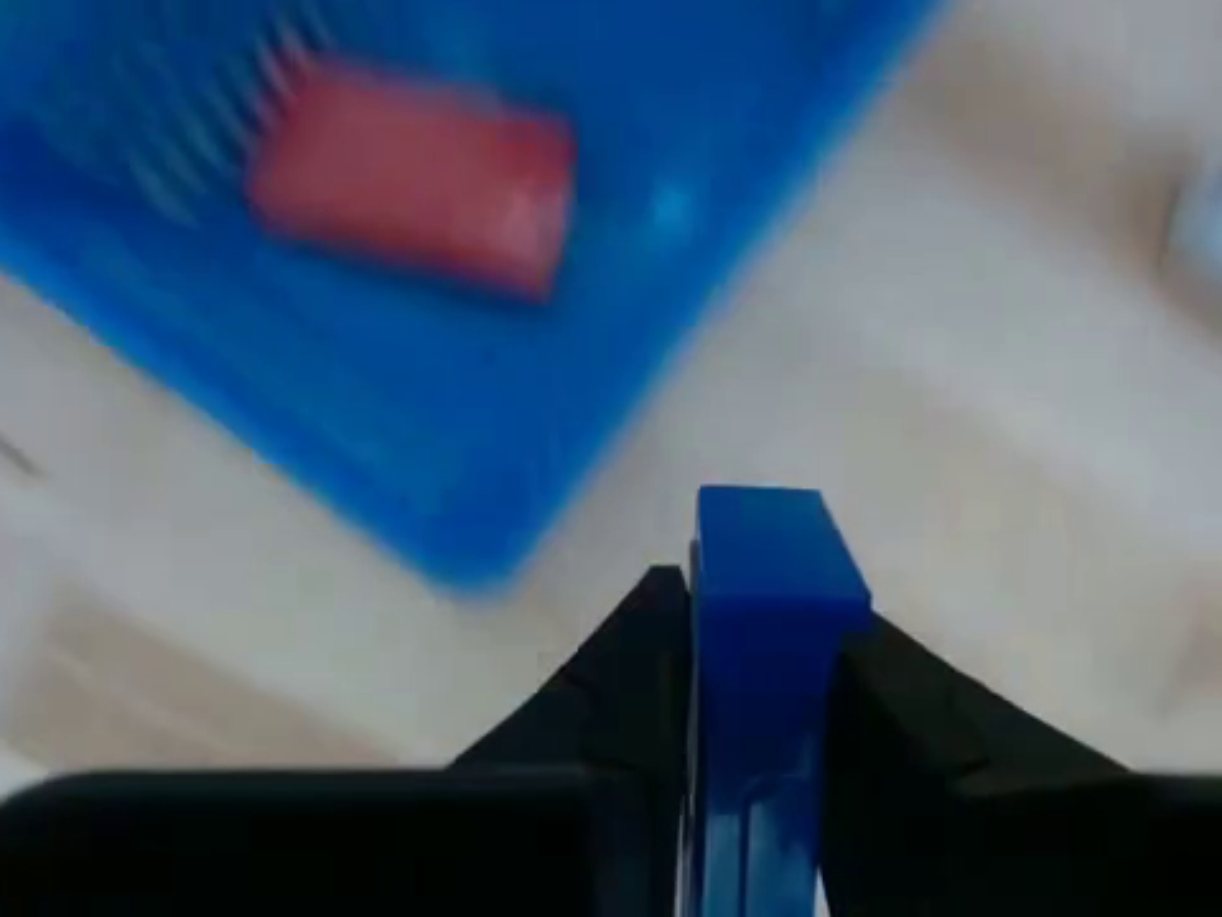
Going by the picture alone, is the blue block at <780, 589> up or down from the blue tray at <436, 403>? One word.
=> down
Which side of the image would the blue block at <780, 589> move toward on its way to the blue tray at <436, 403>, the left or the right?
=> left
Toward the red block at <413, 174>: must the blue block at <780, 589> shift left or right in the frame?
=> left
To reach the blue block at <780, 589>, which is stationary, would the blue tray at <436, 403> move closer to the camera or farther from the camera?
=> closer
